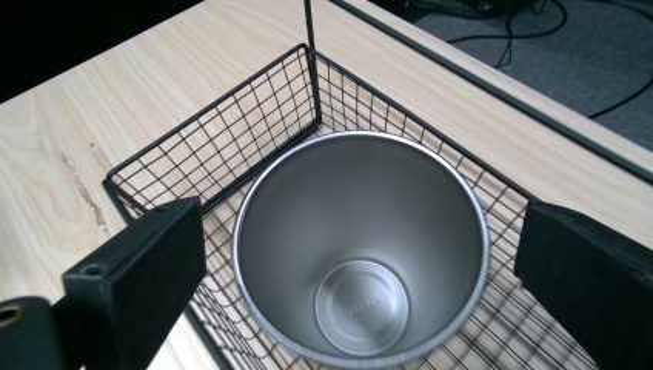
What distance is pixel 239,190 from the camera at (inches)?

approx. 10.1 in

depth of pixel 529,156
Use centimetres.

approx. 25.5 cm

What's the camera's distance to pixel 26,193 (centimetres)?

approx. 27.1 cm

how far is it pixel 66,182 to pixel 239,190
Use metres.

approx. 0.148 m

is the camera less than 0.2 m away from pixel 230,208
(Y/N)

N

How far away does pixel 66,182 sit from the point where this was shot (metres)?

approx. 0.273 m

